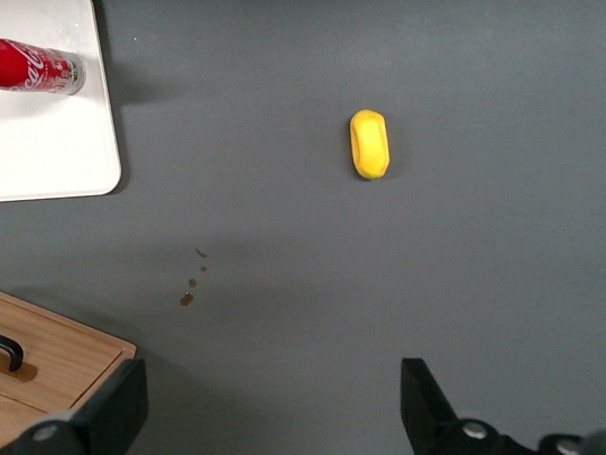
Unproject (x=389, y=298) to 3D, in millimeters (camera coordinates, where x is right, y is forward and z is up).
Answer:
(120, 603, -98)

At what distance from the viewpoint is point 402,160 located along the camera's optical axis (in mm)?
553

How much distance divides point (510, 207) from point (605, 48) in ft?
0.698

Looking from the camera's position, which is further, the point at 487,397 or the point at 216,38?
the point at 487,397

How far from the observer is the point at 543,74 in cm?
51.9

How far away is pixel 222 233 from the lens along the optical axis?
59.1 centimetres

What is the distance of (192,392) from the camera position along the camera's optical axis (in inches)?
25.97

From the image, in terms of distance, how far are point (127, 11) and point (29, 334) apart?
1.441ft

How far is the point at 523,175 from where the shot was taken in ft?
1.808

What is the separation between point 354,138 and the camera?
20.49 inches

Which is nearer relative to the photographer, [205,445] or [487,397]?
[487,397]

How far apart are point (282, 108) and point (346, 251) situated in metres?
0.206

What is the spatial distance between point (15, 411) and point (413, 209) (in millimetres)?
518

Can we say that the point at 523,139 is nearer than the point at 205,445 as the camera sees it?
Yes

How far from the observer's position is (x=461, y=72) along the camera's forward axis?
52.2cm

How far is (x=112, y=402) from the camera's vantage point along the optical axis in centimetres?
11.8

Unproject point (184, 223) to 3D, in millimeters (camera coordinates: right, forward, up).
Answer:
(-162, 589, 6)

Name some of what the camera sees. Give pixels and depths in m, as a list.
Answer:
- tray (34,139): 0.568 m
